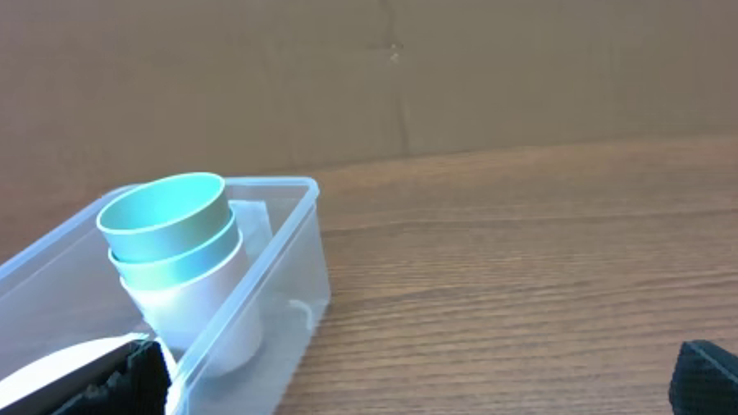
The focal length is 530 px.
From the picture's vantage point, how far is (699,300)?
0.34 metres

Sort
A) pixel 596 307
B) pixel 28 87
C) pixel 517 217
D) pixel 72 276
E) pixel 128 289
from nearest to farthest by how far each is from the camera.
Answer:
1. pixel 128 289
2. pixel 596 307
3. pixel 72 276
4. pixel 517 217
5. pixel 28 87

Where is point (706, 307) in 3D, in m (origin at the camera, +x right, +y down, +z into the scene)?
(0.222, 0.066, 0.336)

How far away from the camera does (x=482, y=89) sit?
579 millimetres

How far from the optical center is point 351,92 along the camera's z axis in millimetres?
611

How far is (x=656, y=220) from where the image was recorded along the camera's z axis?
429mm

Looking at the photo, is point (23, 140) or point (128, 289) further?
point (23, 140)

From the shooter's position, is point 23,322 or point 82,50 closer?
point 23,322

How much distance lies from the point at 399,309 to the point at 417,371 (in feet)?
0.21

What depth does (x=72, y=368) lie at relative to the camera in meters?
0.31

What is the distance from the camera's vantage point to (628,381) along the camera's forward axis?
30.1 cm

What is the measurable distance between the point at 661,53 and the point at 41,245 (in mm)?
575

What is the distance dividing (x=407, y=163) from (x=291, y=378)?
330 millimetres

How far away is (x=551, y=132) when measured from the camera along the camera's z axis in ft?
1.93

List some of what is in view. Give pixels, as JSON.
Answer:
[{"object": "white cup", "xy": [204, 319]}]

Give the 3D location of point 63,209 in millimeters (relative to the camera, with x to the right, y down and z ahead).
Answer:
(-381, 1, 696)

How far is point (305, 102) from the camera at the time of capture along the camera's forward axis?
629mm
